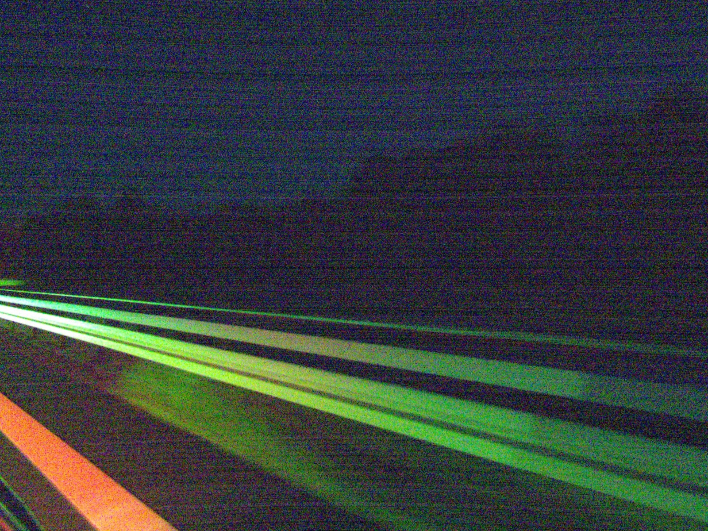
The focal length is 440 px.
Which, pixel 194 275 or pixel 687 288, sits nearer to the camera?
pixel 687 288

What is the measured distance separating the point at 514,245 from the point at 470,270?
3.06m

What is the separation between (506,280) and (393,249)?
8.91 metres

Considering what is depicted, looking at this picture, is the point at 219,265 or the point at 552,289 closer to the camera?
the point at 552,289

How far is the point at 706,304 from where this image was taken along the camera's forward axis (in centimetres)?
1787

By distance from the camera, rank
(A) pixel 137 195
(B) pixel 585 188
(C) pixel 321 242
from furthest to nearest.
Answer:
(A) pixel 137 195 → (C) pixel 321 242 → (B) pixel 585 188

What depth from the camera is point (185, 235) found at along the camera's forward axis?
5219 cm

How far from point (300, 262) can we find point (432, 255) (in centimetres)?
1338

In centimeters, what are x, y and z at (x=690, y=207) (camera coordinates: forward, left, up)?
(2185, -1636, 276)

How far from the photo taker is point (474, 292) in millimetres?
26204

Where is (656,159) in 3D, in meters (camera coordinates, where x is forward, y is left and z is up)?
(23.15, -15.62, 5.35)

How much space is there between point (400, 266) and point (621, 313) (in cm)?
1537

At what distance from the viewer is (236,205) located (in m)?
50.0

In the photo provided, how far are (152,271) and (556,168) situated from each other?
48.0 metres

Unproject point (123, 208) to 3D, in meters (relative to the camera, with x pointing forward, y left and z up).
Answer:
(67.77, 35.95, 8.61)

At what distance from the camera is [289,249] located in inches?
1619

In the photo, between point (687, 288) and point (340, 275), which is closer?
point (687, 288)

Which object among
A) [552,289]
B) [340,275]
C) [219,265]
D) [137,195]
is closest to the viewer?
[552,289]

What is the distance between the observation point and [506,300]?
2228 cm

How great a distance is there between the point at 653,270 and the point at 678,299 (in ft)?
9.43

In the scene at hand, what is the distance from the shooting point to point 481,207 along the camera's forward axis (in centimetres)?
3001

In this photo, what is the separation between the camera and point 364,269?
33.5 meters

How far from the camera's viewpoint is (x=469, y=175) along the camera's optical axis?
1245 inches
